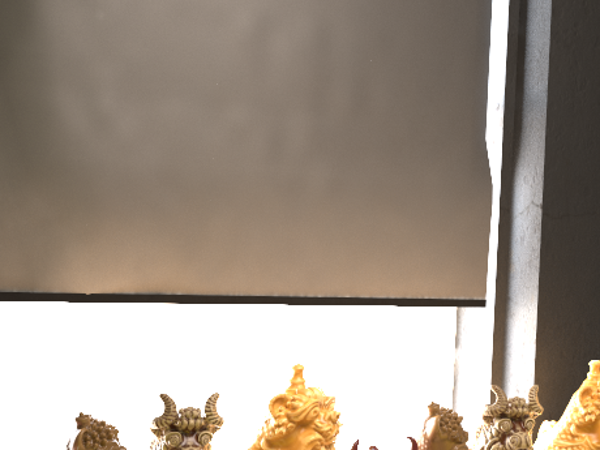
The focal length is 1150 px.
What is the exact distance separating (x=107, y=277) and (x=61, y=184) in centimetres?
33

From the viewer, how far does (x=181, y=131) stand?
3.86 m

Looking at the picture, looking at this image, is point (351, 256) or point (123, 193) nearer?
point (123, 193)

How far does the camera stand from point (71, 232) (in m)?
3.72

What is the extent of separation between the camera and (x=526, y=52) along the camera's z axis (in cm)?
429

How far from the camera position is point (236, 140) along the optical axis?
3.93 meters

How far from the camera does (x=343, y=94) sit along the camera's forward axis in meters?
4.08

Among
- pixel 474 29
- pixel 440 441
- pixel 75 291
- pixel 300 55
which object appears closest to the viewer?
pixel 440 441

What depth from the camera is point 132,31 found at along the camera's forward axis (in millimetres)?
3781

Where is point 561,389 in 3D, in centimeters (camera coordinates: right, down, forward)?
(96, 61, 421)

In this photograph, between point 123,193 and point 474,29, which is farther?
point 474,29

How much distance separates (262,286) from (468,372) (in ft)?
3.29

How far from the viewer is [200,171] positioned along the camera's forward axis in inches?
153

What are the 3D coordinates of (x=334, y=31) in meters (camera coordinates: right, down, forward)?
(0.12, -0.68, 4.07)

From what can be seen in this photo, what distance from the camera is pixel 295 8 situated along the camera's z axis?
401cm

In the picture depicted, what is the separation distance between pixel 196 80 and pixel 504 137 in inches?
48.1

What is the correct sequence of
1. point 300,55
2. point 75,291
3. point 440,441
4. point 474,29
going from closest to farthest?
1. point 440,441
2. point 75,291
3. point 300,55
4. point 474,29

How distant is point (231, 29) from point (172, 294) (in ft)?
2.99

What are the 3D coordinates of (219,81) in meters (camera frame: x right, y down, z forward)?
(-0.27, -0.48, 3.91)

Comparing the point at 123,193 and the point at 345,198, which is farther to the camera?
the point at 345,198

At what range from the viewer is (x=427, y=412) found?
3587mm

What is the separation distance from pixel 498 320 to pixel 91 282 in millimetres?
1544

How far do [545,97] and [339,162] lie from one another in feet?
2.63
